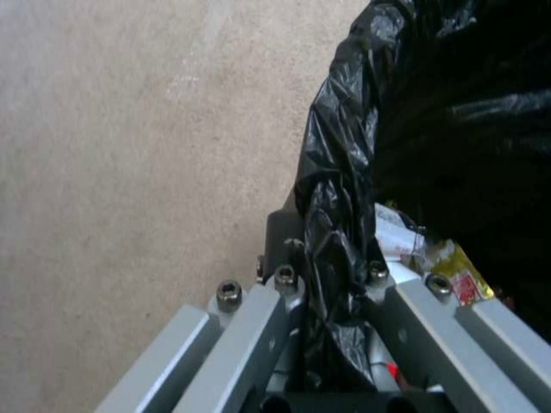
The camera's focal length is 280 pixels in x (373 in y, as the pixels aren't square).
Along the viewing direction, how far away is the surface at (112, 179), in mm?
430 mm, roughly.
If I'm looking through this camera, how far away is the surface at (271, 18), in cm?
Its depth is about 51.7 cm.
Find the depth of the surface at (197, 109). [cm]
45.9 cm, roughly.
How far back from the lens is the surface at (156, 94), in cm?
It's about 46.5 cm away.
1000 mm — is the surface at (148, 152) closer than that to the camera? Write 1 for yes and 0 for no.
1
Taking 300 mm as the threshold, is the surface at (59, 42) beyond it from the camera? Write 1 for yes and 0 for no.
1
